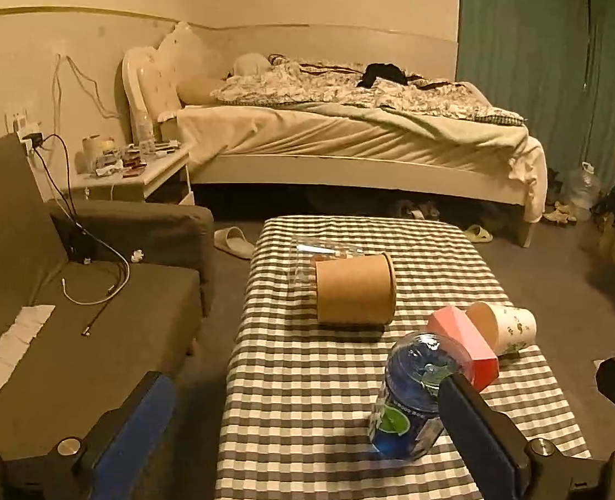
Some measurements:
What's the range from the camera to the spot at (452, 334)? Roughly is fine. Answer in a sentence.
By my estimate, the spot at (452, 334) is 0.3 meters from the camera.
Calculate the distance from the spot at (118, 190) to the spot at (484, 67). Roughly is fine. Reply in plain English.
Straight-line distance, the spot at (118, 190) to the spot at (484, 67): 3.1 meters.
What margin of depth does the spot at (484, 67) have over the spot at (118, 190)? Roughly is fine. Answer in a sentence.
The extra depth of the spot at (484, 67) over the spot at (118, 190) is 1.5 meters.
What distance is the spot at (220, 347) from the camera at? Roughly is fine. Tell me briefly.
The camera depth at the spot at (220, 347) is 1.0 meters.
How much distance separates the camera from the spot at (281, 25)? Roughly is fine. Answer in a sentence.
The distance between the lens and the spot at (281, 25) is 2.4 meters.
How much distance separates the camera from the spot at (522, 99)? Roughly is fine. Answer in a sentence.
Seen from the camera, the spot at (522, 99) lies at a depth of 2.6 meters.
How far is the spot at (399, 37) from me, looking through this camera? Roughly is fine. Answer in a sentence.
The distance from the camera to the spot at (399, 37) is 2.4 meters.
